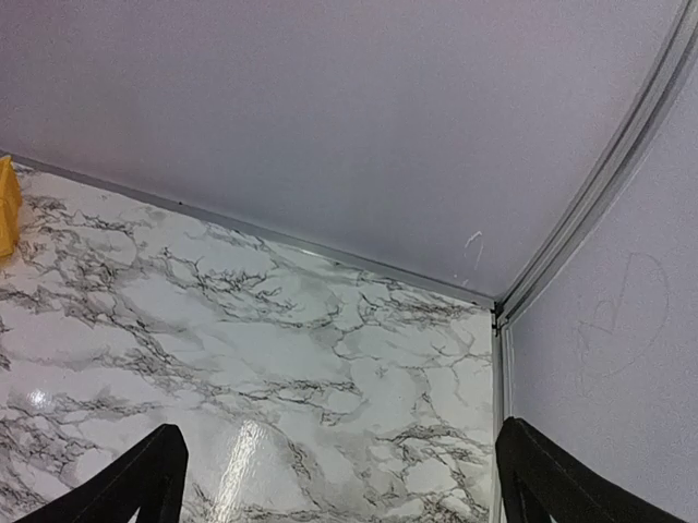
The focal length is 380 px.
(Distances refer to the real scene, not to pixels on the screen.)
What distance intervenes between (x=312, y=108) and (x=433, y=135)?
142 millimetres

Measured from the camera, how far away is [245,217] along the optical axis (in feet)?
1.788

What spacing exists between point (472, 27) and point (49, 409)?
58.3 centimetres

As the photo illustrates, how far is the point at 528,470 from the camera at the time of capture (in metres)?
0.075

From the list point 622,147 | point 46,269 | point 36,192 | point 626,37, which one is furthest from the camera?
point 36,192

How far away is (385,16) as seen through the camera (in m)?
0.322

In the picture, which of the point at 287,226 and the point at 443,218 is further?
the point at 287,226

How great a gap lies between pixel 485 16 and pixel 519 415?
1.480ft

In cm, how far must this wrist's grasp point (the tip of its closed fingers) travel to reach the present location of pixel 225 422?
29.3

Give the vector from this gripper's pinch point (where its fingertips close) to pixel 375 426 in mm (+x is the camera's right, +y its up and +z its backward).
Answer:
(36, -125, -275)

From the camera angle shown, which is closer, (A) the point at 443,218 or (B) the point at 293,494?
(B) the point at 293,494

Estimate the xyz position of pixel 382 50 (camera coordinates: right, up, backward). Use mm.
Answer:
(44, 216, -348)

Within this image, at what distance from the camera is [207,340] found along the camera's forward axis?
1.303 ft

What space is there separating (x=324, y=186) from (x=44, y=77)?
504mm

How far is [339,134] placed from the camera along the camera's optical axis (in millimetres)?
427

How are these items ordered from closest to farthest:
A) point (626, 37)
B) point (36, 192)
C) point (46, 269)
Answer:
point (626, 37) < point (46, 269) < point (36, 192)

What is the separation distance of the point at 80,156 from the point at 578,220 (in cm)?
77.2

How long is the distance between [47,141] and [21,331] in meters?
0.382

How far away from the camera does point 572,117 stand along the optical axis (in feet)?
1.126

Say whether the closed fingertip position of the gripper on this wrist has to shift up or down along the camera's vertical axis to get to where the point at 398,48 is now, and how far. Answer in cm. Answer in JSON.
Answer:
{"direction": "up", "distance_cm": 26.8}

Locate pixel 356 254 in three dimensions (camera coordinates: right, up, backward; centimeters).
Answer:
(2.3, 0.6, -54.3)

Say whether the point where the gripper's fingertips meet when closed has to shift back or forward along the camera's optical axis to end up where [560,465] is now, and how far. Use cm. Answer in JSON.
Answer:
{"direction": "back", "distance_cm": 2.9}

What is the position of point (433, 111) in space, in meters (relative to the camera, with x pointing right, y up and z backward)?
(0.103, 0.162, -0.384)

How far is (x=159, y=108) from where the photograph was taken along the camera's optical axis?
0.442 metres

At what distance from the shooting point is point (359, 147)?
1.423 ft

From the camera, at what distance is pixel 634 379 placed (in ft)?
0.850

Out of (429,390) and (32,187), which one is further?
(32,187)
